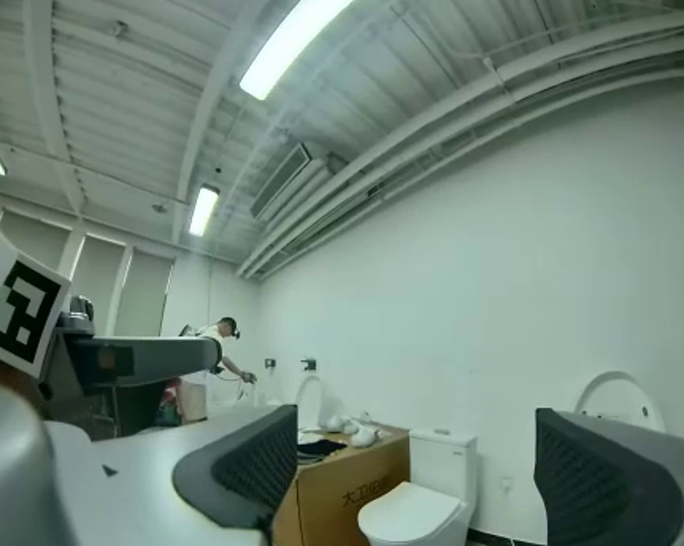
Along the viewing direction, how far away is the surface at (459,261)? Report lengths in cm. Tell me briefly.
Answer: It's about 134.7 cm away.
The surface at (516,169) is further than the surface at (600,154) by how much? Report lengths in cm. Tell me briefly.
Answer: That's about 41.8 cm.
Where along the depth axis is the surface at (516,380), counting from the camera? Report lengths in cm. Tell me briefly.
Answer: About 87.7 cm from the camera.
